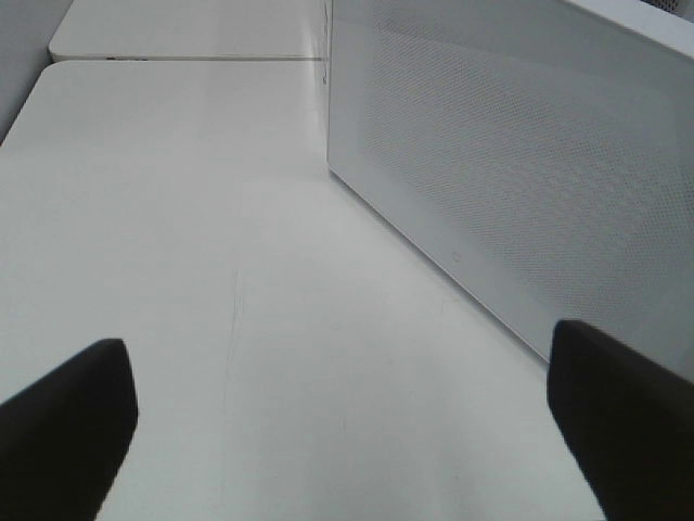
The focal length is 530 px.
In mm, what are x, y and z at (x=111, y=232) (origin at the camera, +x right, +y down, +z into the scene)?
(-212, -4, 489)

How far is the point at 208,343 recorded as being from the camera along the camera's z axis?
1.357 feet

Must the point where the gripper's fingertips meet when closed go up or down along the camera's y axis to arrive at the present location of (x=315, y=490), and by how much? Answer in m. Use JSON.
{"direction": "down", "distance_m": 0.129}

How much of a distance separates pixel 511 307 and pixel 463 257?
5.3 cm

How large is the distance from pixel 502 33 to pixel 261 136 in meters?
0.332

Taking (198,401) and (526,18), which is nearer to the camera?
(526,18)

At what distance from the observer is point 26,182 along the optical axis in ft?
1.743

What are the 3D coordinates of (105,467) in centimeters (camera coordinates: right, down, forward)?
(-4.7, 4.6, 10.7)

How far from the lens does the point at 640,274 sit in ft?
0.996

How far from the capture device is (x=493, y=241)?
39.2cm

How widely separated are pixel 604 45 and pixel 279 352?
293 millimetres

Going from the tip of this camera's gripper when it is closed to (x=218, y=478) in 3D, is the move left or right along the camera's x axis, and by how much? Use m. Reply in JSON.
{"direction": "left", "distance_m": 0.081}

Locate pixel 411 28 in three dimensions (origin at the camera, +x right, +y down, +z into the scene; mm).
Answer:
(45, -142, 367)

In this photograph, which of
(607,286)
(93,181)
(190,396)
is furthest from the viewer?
(93,181)

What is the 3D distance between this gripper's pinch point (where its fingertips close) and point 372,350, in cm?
29.8

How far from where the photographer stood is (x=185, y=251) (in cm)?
47.6

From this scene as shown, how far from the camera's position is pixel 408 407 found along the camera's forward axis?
38.1 centimetres

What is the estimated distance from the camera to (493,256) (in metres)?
0.400

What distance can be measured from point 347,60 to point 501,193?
0.172 metres

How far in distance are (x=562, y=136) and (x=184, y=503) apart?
0.317 metres

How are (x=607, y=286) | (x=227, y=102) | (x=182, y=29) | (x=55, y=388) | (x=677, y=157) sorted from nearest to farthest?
(x=55, y=388), (x=677, y=157), (x=607, y=286), (x=227, y=102), (x=182, y=29)

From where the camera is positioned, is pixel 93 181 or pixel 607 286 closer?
pixel 607 286

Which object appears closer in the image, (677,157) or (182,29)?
(677,157)

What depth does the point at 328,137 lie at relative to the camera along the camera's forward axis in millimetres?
518

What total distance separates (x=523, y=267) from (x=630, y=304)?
7.6 cm

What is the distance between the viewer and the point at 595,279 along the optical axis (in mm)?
331

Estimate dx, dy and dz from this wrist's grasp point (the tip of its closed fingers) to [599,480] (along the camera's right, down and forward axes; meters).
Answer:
(0.049, 0.015, -0.017)
